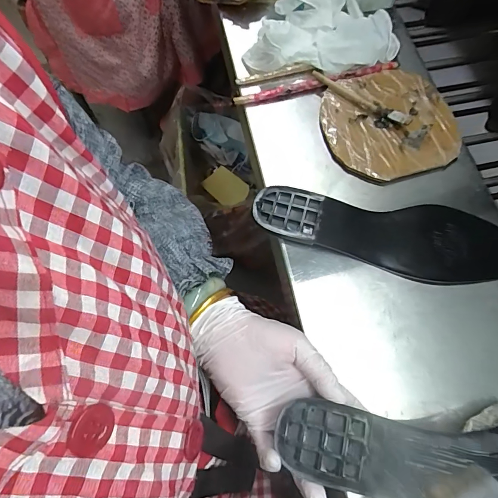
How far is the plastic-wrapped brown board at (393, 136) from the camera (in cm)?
42.7
